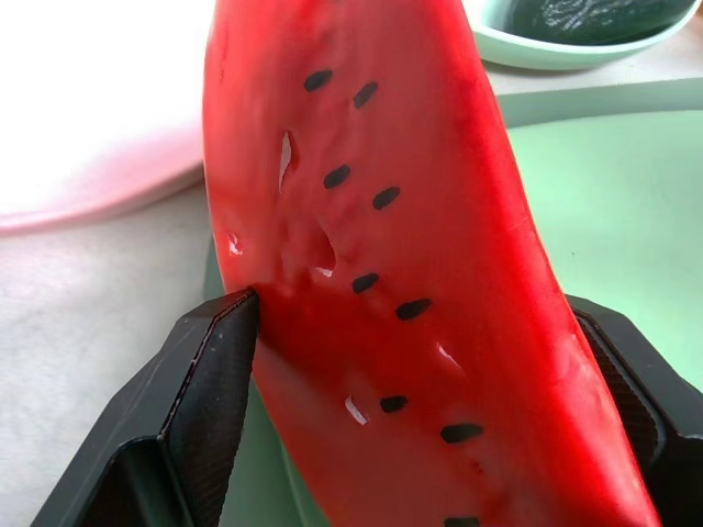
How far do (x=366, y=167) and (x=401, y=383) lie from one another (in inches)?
1.42

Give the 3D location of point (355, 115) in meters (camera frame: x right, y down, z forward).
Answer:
(0.001, -0.024, 0.070)

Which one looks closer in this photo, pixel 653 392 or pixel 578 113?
pixel 653 392

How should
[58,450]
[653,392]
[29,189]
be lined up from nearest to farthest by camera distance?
1. [653,392]
2. [58,450]
3. [29,189]

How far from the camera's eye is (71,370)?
0.109 metres

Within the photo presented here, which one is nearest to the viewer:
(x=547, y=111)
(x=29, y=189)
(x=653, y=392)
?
(x=653, y=392)

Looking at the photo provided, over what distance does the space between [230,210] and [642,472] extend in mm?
97

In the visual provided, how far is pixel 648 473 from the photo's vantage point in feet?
0.199

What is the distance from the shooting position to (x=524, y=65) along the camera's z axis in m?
0.184

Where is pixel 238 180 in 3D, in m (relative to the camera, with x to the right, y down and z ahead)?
(-0.026, -0.020, 0.101)

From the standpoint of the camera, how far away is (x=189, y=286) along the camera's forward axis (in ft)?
0.399

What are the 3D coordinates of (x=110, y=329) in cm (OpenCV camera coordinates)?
(-6.4, 1.7, 11.5)

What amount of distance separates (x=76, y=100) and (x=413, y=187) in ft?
0.429

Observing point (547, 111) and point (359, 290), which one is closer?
point (359, 290)

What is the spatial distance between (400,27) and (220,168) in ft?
0.211

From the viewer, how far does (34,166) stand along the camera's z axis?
125 millimetres

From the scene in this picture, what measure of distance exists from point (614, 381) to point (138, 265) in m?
0.117

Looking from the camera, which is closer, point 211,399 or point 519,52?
point 211,399

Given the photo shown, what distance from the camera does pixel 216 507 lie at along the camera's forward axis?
0.073 meters

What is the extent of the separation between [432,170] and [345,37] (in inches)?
1.05

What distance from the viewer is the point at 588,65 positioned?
191 millimetres

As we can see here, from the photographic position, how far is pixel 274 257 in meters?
0.093

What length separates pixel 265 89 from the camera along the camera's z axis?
8.3 cm
